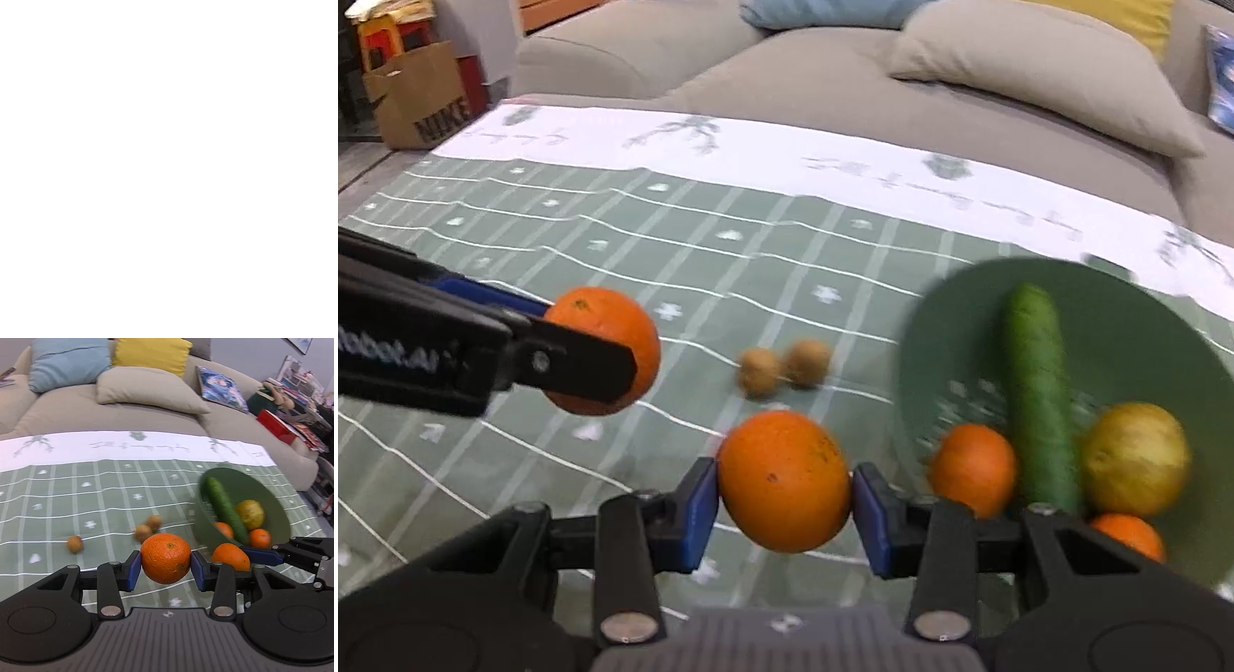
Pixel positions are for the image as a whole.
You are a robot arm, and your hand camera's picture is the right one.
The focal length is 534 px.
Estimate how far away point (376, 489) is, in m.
0.241
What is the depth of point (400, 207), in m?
0.474
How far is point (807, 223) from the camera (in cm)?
42.4
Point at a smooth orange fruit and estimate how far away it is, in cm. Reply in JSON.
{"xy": [783, 480], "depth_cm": 12.8}
